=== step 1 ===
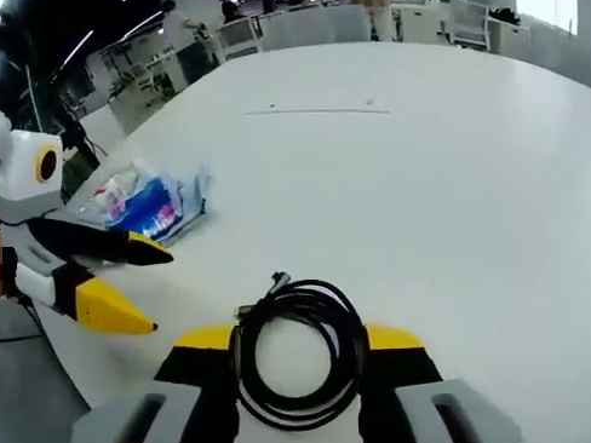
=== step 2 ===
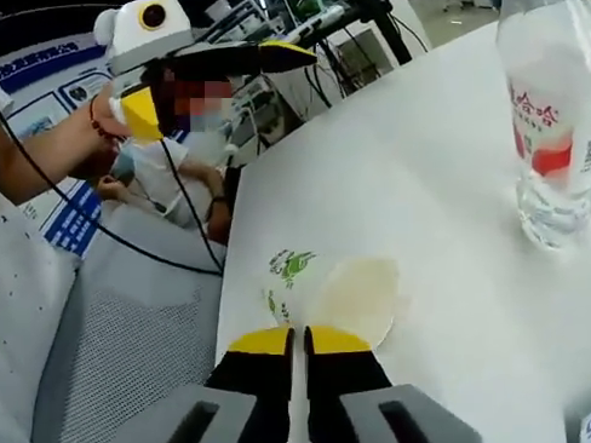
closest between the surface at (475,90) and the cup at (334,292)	the cup at (334,292)
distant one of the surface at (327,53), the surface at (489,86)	the surface at (327,53)
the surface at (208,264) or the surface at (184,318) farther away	the surface at (208,264)
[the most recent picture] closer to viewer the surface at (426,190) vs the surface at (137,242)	the surface at (426,190)
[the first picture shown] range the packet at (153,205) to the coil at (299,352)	26.8 cm
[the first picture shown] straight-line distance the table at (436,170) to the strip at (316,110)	25.2 cm
